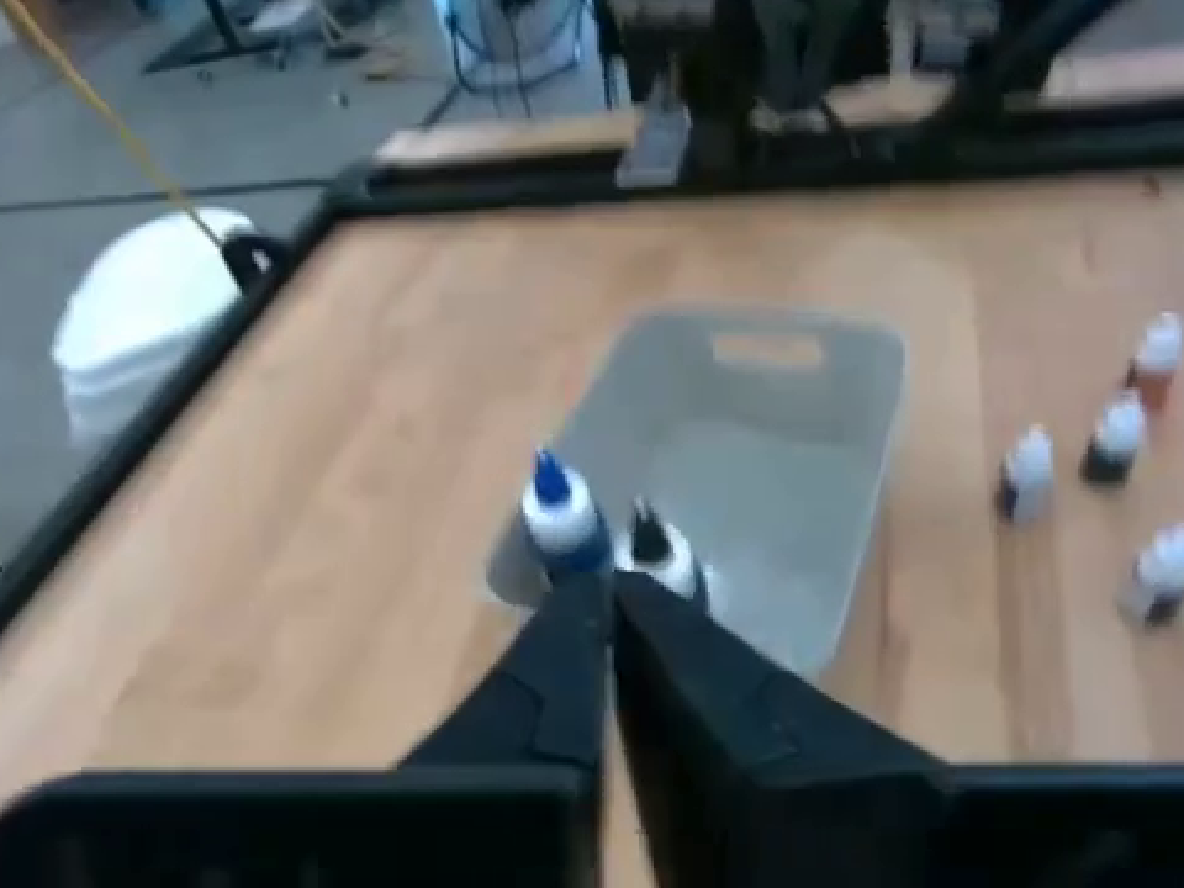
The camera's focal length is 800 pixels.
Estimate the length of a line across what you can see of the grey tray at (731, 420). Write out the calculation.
Actual span ≈ 16.0 cm
Edge pixels: (568, 422), (873, 510)
Apparent span = √((873 - 568)² + (510 - 422)²) = 317 px
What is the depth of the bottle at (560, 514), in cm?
32.7
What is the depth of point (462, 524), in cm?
45.9
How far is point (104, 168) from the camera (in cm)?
344.1
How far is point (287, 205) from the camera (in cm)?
270.7
